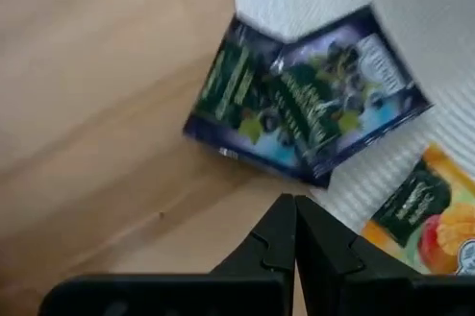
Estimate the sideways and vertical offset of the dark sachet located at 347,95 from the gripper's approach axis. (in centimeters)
The gripper should go 2.9 centimeters right and 3.1 centimeters up.
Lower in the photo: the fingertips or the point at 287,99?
The fingertips are lower in the photo.
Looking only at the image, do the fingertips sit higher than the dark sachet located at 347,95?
No.
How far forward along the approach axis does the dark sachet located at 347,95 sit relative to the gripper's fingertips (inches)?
2.5 inches ahead.
